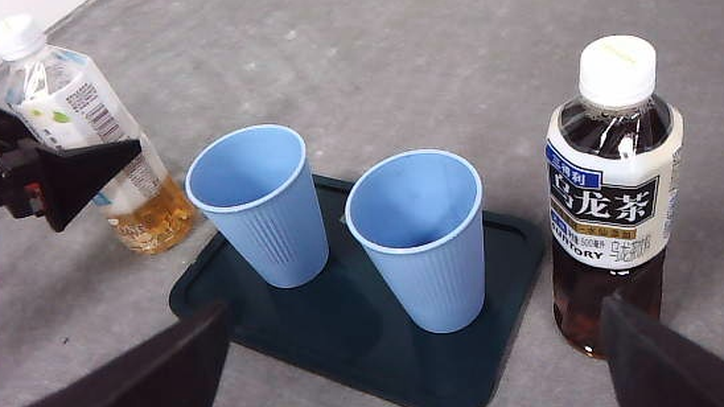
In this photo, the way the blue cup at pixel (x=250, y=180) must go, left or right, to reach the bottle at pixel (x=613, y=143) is right.
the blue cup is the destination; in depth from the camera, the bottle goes farther
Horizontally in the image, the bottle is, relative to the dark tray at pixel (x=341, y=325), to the right.
